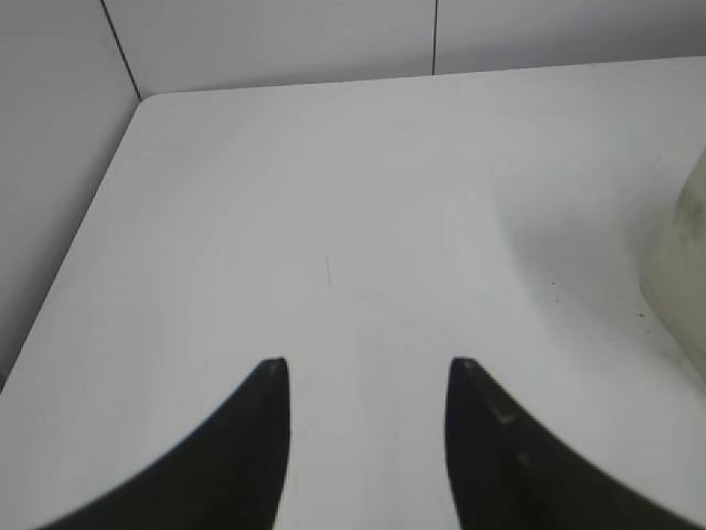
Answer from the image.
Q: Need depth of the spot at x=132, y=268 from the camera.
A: Around 0.492 m
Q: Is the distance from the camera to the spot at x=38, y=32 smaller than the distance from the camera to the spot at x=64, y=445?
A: No
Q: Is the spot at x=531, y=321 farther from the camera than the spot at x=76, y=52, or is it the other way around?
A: The spot at x=76, y=52
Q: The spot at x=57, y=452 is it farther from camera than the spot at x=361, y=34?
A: No
